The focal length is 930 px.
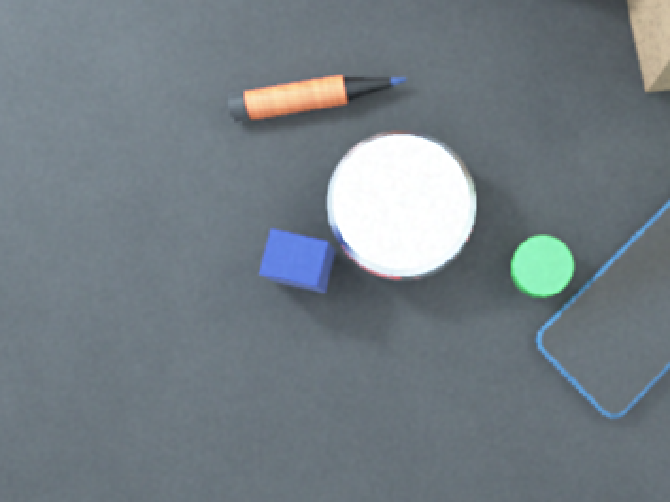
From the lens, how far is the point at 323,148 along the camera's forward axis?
582mm

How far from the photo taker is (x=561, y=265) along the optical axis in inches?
21.19

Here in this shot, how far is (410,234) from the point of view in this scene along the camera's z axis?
1.752 ft

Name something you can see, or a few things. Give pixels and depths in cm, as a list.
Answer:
- block (297, 261): 53.4 cm
- cap (542, 267): 53.9 cm
- can (401, 204): 53.7 cm

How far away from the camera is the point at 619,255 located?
1.791 feet

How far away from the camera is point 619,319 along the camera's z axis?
541mm

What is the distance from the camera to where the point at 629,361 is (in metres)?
0.537

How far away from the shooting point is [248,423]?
1.853ft
